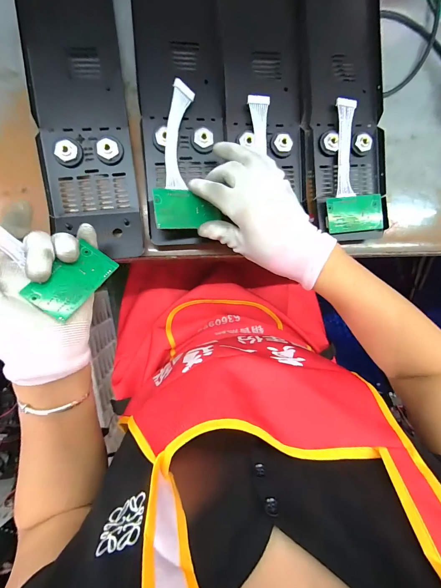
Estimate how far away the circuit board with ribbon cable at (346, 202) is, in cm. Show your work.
Edge pixels: (344, 98), (356, 232)
Real span ≈ 17.2 cm
Span in the image = √((356 − 344)² + (232 − 98)²) = 135 px
Focal length ≈ 280 px
Distance = focal length × real span ÷ span in the image = 280 × 17.2 ÷ 135 = 35.7 cm
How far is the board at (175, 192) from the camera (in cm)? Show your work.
Edge pixels: (174, 78), (208, 221)
Real span ≈ 16.2 cm
Span in the image = √((208 − 174)² + (221 − 78)²) = 147 px
Distance = focal length × real span ÷ span in the image = 280 × 16.2 ÷ 147 = 30.9 cm
